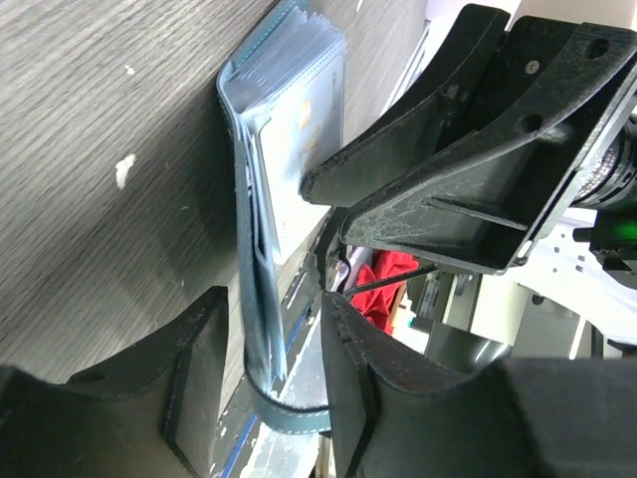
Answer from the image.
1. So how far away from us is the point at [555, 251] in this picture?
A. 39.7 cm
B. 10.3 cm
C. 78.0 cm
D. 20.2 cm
A
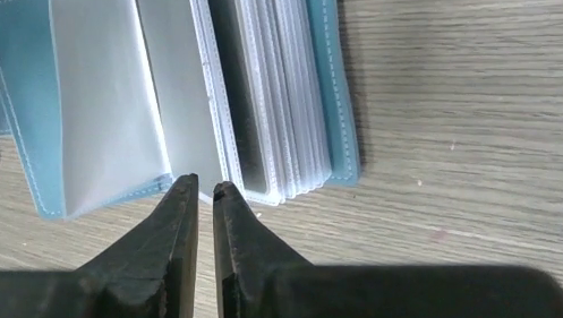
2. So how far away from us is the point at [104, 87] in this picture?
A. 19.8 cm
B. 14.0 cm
A
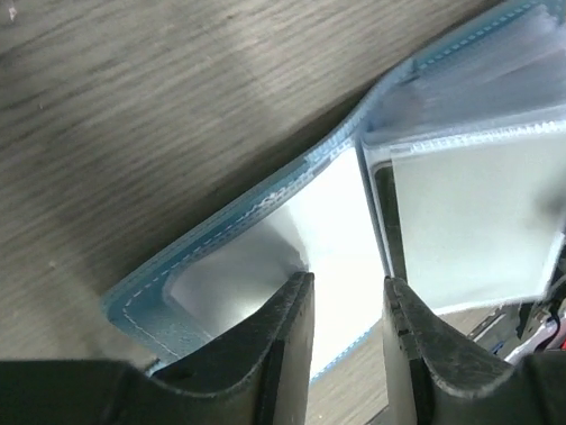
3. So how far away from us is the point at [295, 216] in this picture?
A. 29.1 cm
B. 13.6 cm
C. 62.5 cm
B
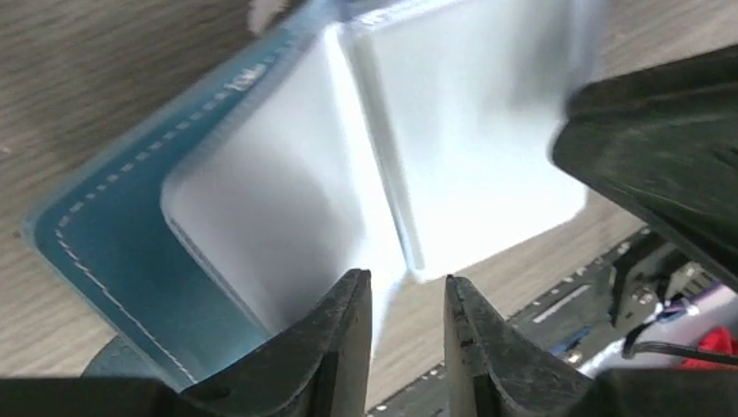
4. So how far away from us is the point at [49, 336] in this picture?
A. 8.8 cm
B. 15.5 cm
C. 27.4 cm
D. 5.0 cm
B
